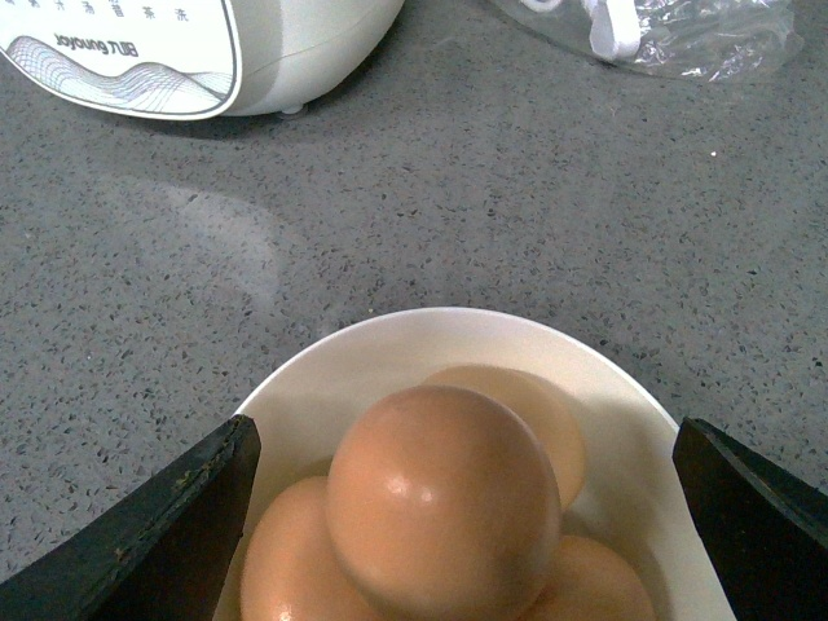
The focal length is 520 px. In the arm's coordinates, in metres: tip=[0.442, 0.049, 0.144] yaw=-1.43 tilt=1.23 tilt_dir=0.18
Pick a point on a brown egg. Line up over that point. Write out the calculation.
Brown egg: at (444, 505)
Going straight down, the gripper lands at: (455, 432)
Error right in the image ~ -0.002 m
Error up in the image ~ -0.018 m
Image right, in the arm's axes = (cos(yaw), sin(yaw)) = (cos(-1.43), sin(-1.43)) = (0.140, -0.990)
Image up, in the arm's axes = (-sin(yaw), cos(yaw)) = (0.990, 0.140)
Move = error right * image right + error up * image up = -0.002 * (0.140, -0.990) + (-0.018) * (0.990, 0.140) = (-0.018, -0.001) m
Target = tip + move = (0.442, 0.049) + (-0.018, -0.001) = (0.424, 0.048) m
Length of the move = sqrt((-0.018)**2 + (-0.001)**2) = 0.018 m
Lined up before the move (within 0.02 m)? 0.018 < 0.02, so yes
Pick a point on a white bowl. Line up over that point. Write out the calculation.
White bowl: at (381, 356)
Going straight down, the gripper lands at: (455, 432)
Error right in the image ~ -0.019 m
Error up in the image ~ 0.036 m
Image right, in the arm's axes = (cos(yaw), sin(yaw)) = (cos(-1.43), sin(-1.43)) = (0.140, -0.990)
Image up, in the arm's axes = (-sin(yaw), cos(yaw)) = (0.990, 0.140)
Move = error right * image right + error up * image up = -0.019 * (0.140, -0.990) + 0.036 * (0.990, 0.140) = (0.033, 0.024) m
Target = tip + move = (0.442, 0.049) + (0.033, 0.024) = (0.475, 0.073) m
Length of the move = sqrt(0.033**2 + 0.024**2) = 0.041 m
Lined up before the move (within 0.02 m)? 0.041 >= 0.02, so no
